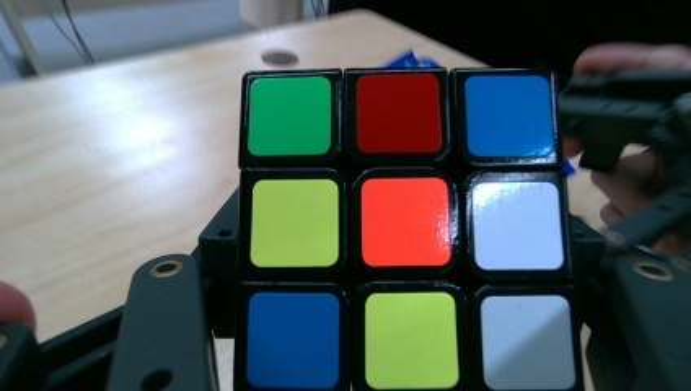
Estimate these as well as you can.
> Point to a glossy puzzle cube. (Use 'n/a' if it's out of view.)
(403, 227)
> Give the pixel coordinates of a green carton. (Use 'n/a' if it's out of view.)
n/a
